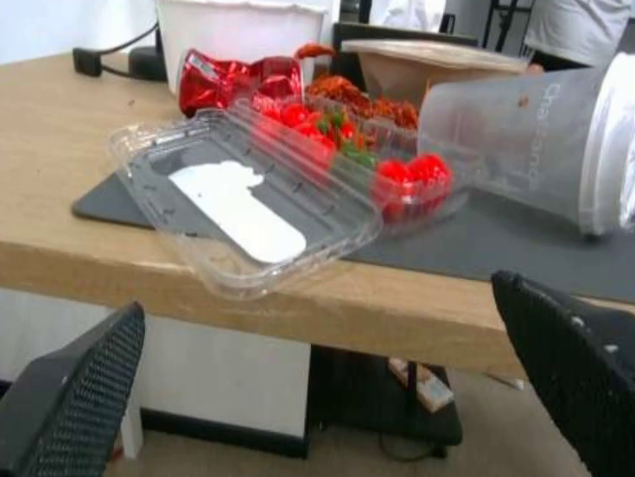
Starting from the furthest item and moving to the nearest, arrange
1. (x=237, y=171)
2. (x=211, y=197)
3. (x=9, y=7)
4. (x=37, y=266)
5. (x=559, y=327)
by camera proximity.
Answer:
(x=9, y=7) → (x=237, y=171) → (x=211, y=197) → (x=37, y=266) → (x=559, y=327)

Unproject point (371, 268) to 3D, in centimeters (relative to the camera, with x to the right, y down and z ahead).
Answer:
(2.8, 1.2, 22.0)

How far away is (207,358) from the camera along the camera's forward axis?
3.191ft

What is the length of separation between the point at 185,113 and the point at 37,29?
0.580 meters

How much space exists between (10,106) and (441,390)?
1.093 metres

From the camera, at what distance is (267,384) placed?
0.990m

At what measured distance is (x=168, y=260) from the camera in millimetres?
199

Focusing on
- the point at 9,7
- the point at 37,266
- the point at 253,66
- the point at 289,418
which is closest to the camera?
the point at 37,266

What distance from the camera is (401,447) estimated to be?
3.675 ft

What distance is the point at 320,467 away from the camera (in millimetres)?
1031

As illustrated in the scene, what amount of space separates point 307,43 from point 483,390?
115.7cm

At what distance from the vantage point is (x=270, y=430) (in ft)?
3.378

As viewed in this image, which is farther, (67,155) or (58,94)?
(58,94)

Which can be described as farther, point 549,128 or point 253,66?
point 253,66

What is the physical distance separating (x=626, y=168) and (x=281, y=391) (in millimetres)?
845

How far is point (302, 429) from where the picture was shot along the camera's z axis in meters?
1.025

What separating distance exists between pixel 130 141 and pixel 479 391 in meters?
1.296

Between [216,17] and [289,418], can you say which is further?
[289,418]

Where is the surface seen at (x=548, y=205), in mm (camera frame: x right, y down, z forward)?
(149, -16, 286)

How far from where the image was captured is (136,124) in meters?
0.398

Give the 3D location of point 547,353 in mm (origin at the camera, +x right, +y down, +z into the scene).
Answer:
(52, 20, 99)

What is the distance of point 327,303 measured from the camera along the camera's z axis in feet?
0.637

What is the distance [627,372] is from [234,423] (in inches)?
41.00
